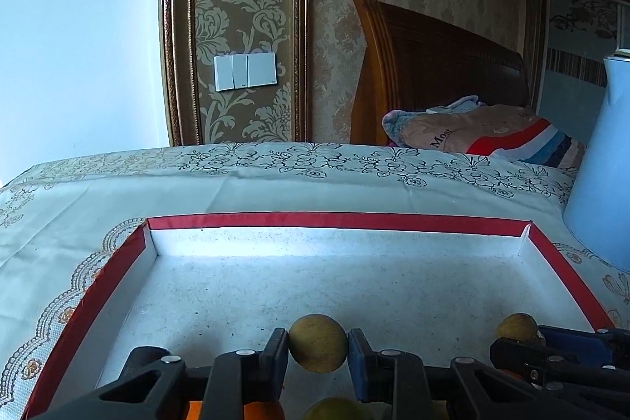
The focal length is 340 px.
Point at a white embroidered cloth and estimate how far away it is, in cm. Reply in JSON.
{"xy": [35, 245], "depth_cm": 27.0}
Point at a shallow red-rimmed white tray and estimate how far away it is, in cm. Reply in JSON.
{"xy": [198, 288], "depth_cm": 22.6}
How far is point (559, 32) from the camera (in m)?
2.116
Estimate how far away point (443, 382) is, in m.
0.092
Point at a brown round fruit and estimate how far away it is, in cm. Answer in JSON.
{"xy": [519, 326], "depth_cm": 16.1}
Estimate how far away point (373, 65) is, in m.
0.967
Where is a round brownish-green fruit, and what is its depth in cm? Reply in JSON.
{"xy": [317, 339], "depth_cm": 14.1}
